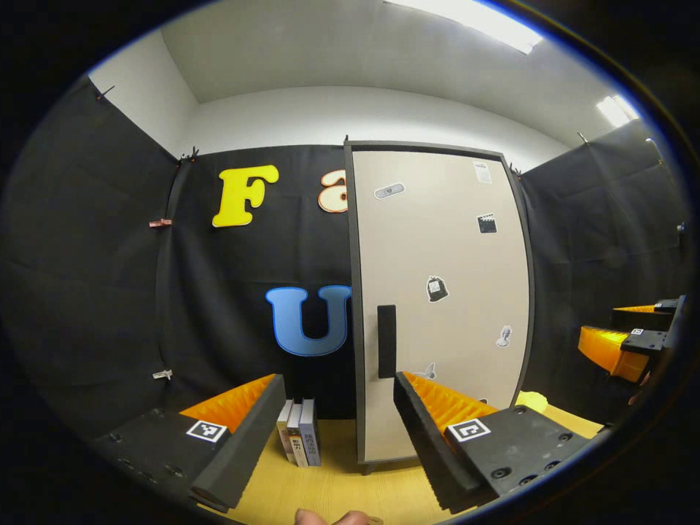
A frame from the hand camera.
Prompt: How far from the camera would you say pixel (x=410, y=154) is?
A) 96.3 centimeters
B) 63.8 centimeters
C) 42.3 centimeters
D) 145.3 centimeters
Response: C) 42.3 centimeters

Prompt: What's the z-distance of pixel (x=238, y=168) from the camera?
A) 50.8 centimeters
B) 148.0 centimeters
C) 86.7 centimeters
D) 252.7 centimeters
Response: C) 86.7 centimeters

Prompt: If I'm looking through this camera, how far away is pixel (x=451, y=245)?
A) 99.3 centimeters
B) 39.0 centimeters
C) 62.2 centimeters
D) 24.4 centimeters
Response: B) 39.0 centimeters

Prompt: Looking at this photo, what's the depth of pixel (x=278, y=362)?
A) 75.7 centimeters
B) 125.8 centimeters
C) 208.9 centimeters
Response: A) 75.7 centimeters

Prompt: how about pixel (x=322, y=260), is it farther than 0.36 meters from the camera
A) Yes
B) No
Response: A) Yes

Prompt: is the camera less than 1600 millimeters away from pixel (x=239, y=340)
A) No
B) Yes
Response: B) Yes

